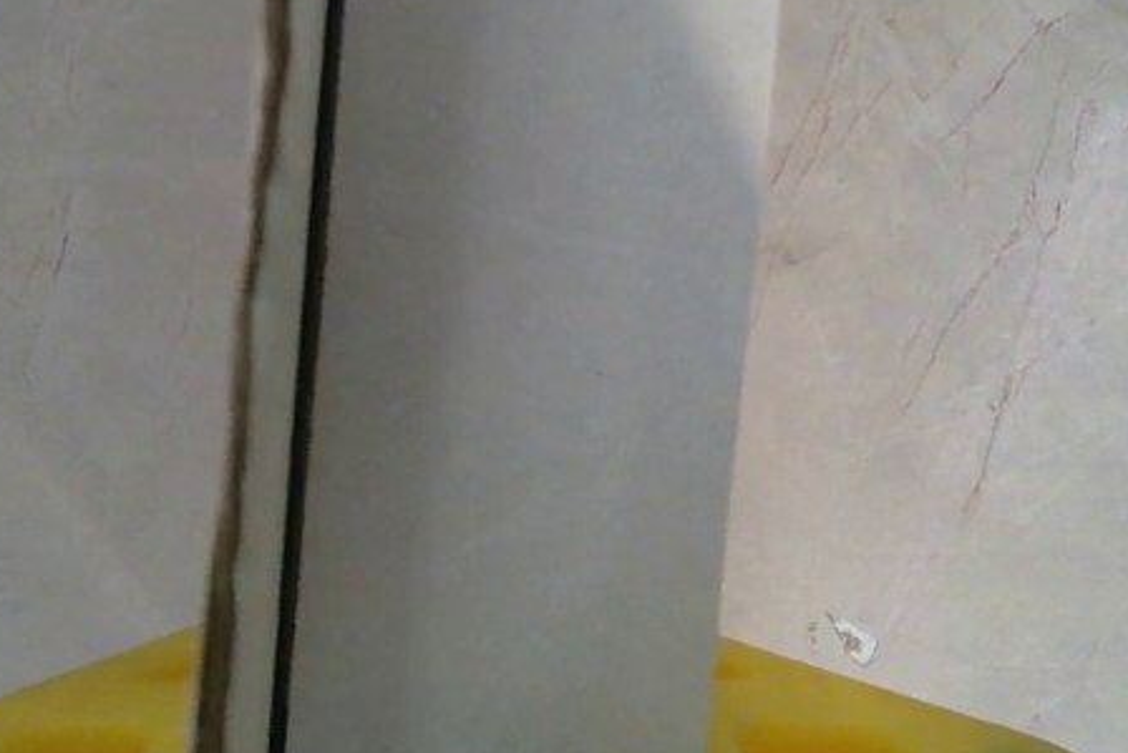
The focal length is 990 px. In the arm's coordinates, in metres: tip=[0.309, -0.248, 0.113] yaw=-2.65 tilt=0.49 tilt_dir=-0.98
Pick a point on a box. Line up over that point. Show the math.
Box: pixel (522, 245)
Spot straight below the gripper: (439, 672)
Gap right in the image: about 0.006 m
Gap up in the image: about 0.037 m
Image right, in the arm's axes = (cos(yaw), sin(yaw)) = (cos(-2.65), sin(-2.65)) = (-0.882, -0.472)
Image up, in the arm's axes = (-sin(yaw), cos(yaw)) = (0.472, -0.882)
Move = gap right * image right + gap up * image up = 0.006 * (-0.882, -0.472) + 0.037 * (0.472, -0.882) = (0.012, -0.035) m
Target = tip + move = (0.309, -0.248) + (0.012, -0.035) = (0.321, -0.283) m
Distance to move = sqrt(0.012^2 + (-0.035)^2) = 0.037 m
Lined up to begin with (within 0.02 m)? 0.037 >= 0.02, so no
